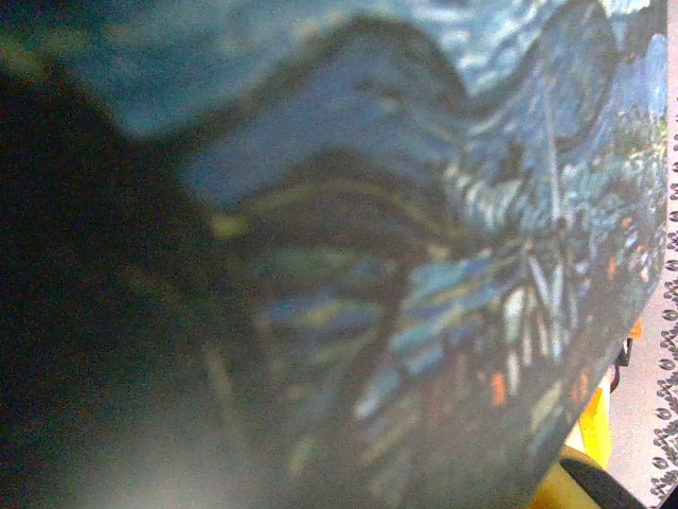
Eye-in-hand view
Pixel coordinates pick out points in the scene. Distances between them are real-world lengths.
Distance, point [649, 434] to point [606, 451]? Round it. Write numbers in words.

Six inches.

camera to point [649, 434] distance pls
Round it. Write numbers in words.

Twenty inches.

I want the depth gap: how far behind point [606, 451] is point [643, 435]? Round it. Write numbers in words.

Four inches.

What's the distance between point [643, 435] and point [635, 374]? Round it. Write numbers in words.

Three inches.

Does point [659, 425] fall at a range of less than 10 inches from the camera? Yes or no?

No.

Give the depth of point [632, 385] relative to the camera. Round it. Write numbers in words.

Twenty inches.

